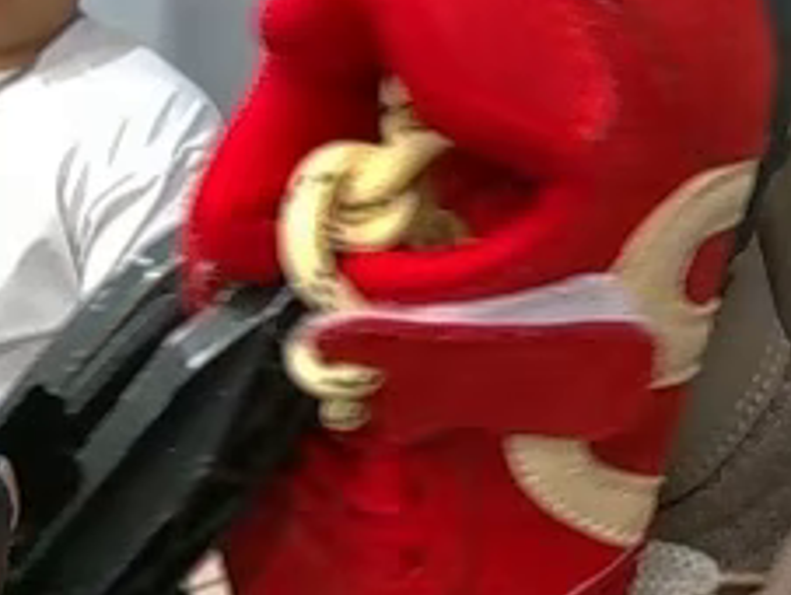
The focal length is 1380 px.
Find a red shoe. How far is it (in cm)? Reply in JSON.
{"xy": [558, 8], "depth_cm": 15.1}
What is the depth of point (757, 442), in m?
0.22
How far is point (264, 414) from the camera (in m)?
0.19
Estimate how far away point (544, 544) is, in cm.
19.0
